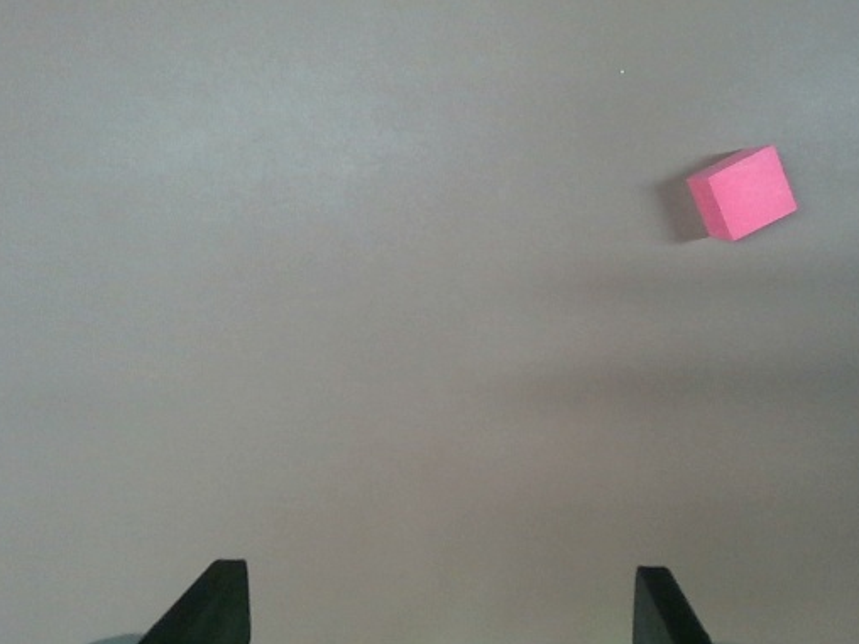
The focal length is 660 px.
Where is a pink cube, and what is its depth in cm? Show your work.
Location: (743, 195)
Edge pixels: (701, 213), (783, 174)
Size in pixels = √((783 - 701)² + (213 - 174)²) = 91 px
Physical size ≈ 7.4 cm
Distance from the camera = focal length × physical size / size in pixels = 660 × 7.4 / 91 = 53.7 cm
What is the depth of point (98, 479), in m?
0.68
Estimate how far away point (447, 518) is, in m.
0.69
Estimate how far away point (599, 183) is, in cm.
60.3
